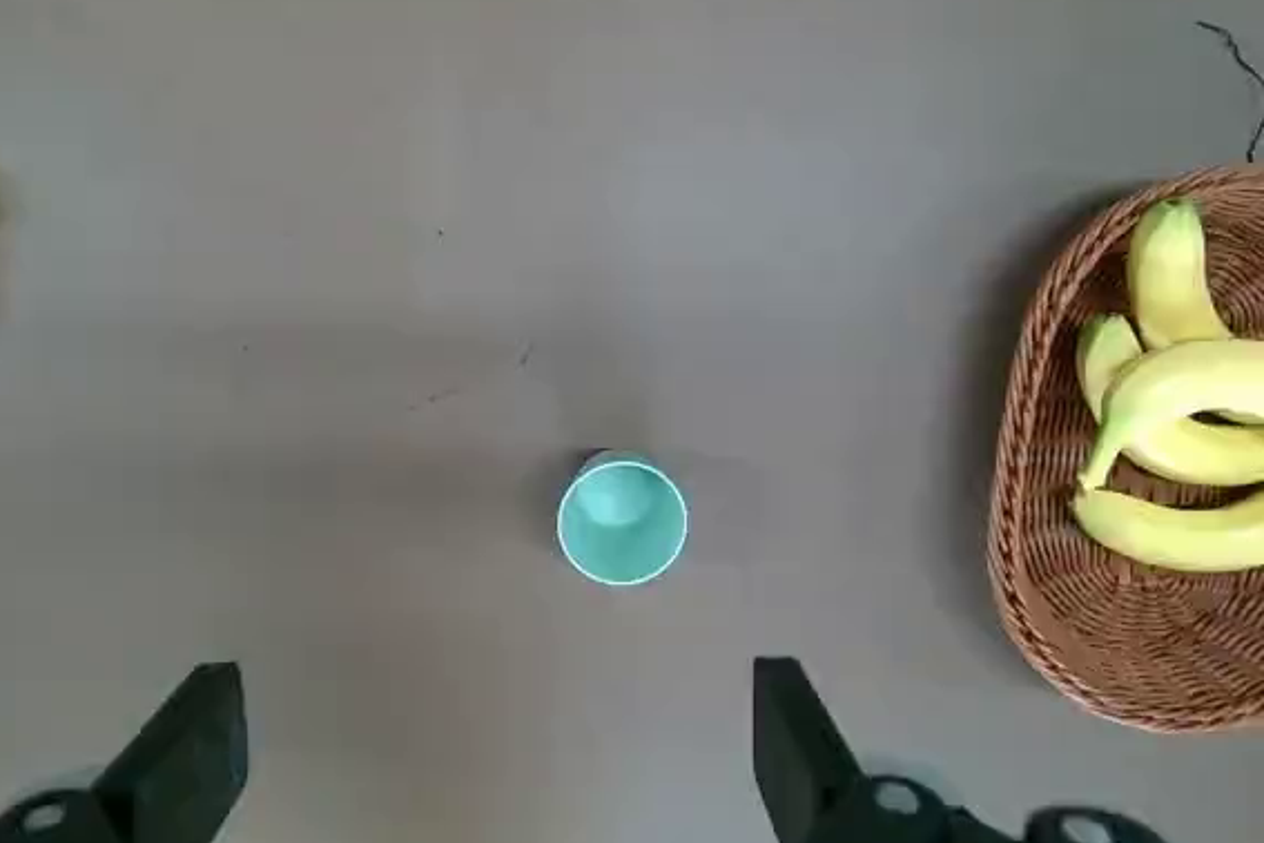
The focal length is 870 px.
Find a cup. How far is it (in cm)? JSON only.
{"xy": [625, 522], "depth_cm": 58.5}
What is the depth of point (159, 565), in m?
0.616
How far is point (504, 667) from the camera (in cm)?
61.6
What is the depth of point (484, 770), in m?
0.626
